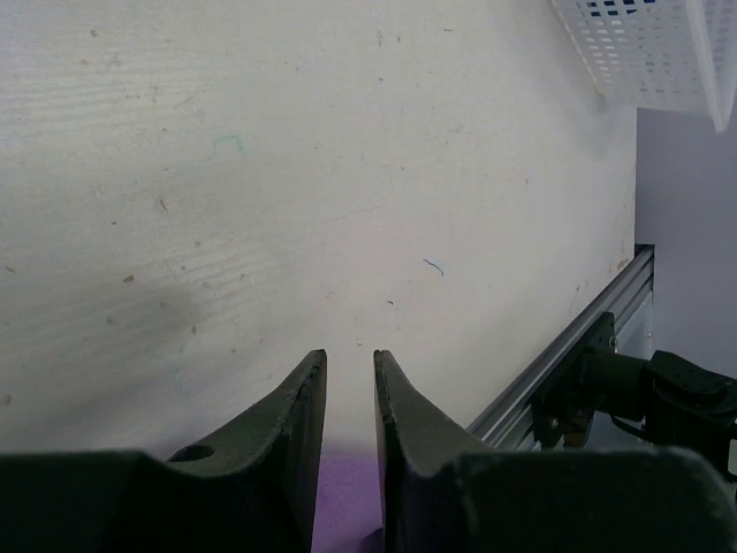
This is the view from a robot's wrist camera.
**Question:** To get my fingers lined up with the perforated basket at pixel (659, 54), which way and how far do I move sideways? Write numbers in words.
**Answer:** right by nine inches

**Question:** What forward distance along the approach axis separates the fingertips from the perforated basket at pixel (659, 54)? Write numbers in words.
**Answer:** eleven inches

